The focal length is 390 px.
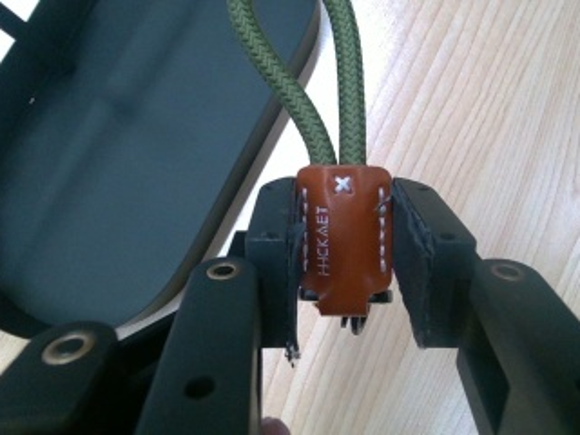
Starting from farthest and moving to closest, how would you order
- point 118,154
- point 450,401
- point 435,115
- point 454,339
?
point 118,154 > point 435,115 > point 450,401 > point 454,339

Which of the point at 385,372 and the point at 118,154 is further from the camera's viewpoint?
the point at 118,154

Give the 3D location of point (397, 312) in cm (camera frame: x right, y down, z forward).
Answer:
(6.3, 5.6, 22.6)

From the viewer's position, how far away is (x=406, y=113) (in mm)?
240

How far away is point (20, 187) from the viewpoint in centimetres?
26.4

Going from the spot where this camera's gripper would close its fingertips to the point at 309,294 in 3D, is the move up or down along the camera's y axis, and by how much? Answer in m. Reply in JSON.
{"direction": "down", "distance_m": 0.024}

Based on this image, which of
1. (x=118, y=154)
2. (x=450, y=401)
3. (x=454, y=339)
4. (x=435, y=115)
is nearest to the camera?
(x=454, y=339)

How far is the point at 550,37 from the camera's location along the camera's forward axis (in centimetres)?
23.6

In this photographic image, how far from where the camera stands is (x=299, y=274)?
95 millimetres

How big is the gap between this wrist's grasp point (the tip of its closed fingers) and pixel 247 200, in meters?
0.144

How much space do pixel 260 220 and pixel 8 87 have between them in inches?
9.61

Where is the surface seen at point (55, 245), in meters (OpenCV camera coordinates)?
(-0.146, 0.018, 0.256)

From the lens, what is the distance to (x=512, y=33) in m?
0.239

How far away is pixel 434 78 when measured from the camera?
0.241m

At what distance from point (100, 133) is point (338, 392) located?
21.9cm

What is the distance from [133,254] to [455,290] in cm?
21.5

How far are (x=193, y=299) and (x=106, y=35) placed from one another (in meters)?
0.265

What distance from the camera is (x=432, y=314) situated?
8.0 centimetres

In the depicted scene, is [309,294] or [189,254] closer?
[309,294]

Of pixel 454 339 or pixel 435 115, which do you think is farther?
pixel 435 115

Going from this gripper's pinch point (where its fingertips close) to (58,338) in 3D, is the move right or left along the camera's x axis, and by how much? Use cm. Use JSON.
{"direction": "left", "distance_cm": 4.9}

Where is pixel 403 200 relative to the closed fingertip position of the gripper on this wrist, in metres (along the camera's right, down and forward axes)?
(0.015, 0.000, -0.014)

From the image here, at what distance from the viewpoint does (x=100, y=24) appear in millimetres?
272

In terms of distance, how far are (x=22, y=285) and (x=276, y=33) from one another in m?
0.225

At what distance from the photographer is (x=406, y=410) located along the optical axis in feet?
0.717

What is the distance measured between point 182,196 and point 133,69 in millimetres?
93

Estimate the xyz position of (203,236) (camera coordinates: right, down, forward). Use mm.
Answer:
(-49, 11, 231)
